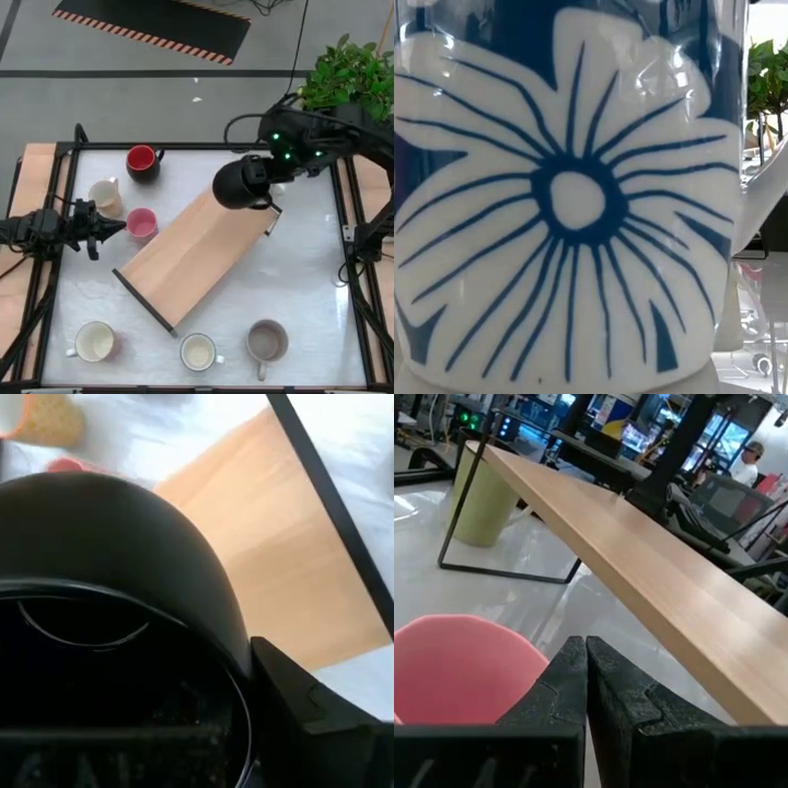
- Would you say the pink mug seen at (454, 669) is left or right of the gripper?
- Left
- tell me up or down in the wrist image to point at the pink mug seen at (454, 669)
- Down
